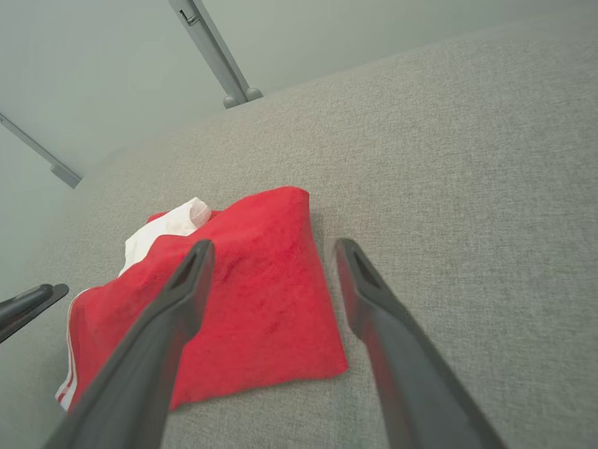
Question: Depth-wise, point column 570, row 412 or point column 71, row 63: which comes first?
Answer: Point column 570, row 412

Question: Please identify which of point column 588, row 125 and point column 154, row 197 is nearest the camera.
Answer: Point column 588, row 125

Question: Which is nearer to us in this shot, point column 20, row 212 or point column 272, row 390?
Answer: Point column 272, row 390

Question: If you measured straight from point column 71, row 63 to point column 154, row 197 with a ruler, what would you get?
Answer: Approx. 71.4 cm

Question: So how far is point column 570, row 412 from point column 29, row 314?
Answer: Approx. 30.4 cm

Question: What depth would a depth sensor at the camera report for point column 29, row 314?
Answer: Approx. 19.0 cm

